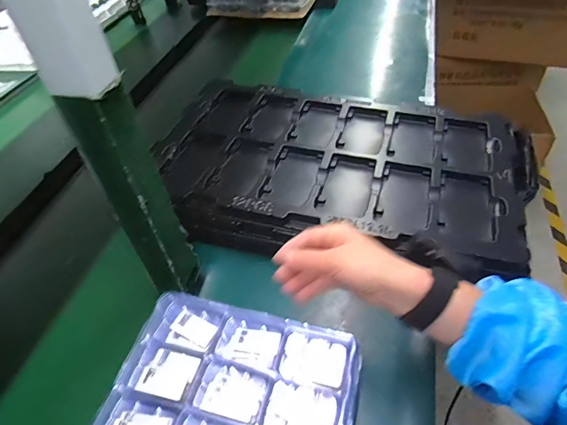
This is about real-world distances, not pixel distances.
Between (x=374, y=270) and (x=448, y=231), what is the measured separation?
20.6cm

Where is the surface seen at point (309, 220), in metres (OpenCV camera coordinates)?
(0.036, 0.011, 0.538)

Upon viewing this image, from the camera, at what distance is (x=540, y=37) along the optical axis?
1.294m

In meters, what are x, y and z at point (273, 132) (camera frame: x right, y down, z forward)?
(-0.016, -0.138, 0.685)

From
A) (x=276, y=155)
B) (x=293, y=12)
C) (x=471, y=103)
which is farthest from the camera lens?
(x=471, y=103)

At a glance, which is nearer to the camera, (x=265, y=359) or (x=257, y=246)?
(x=265, y=359)

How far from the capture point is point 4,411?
464mm

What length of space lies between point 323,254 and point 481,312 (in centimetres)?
14.7

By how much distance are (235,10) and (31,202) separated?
84.3 cm

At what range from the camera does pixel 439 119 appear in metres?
0.689

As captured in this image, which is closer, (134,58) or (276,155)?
(276,155)

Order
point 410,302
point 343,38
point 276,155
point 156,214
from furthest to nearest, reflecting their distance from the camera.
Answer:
point 343,38 → point 276,155 → point 156,214 → point 410,302

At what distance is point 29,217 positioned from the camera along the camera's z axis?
669 millimetres

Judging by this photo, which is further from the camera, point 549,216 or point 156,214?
point 549,216

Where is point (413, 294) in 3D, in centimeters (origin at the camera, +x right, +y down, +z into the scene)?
(11.7, 7.4, 35.1)

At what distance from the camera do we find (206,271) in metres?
0.555

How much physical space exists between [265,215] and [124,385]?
26.8cm

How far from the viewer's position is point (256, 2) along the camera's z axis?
3.889 ft

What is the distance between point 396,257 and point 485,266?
0.186 metres

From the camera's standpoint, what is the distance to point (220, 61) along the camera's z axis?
43.12 inches

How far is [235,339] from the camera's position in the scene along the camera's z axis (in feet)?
1.266

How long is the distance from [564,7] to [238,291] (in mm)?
1280

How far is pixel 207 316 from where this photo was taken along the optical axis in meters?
0.401
